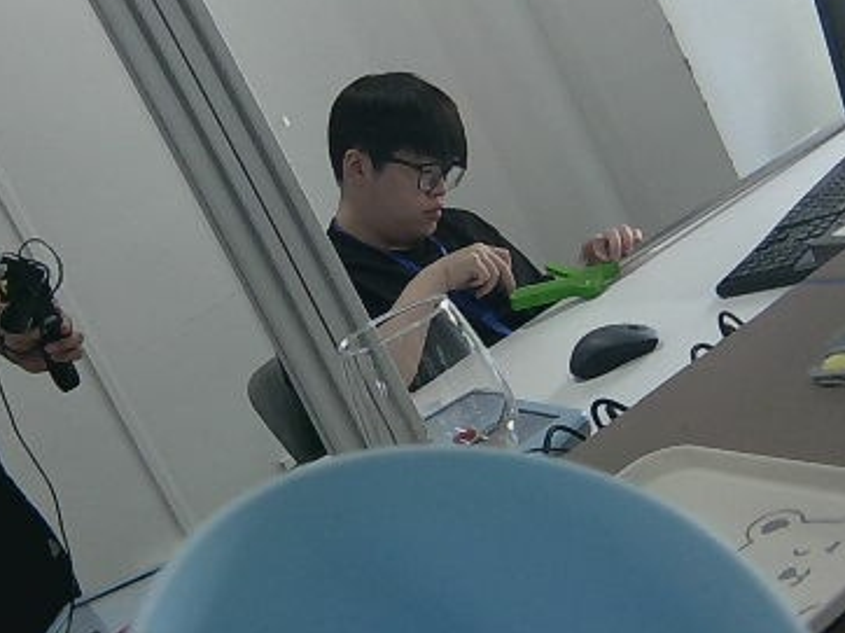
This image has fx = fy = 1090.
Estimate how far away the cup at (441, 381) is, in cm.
54.9
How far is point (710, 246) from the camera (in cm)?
152.5
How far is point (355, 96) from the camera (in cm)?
170.4
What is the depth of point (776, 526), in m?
0.580
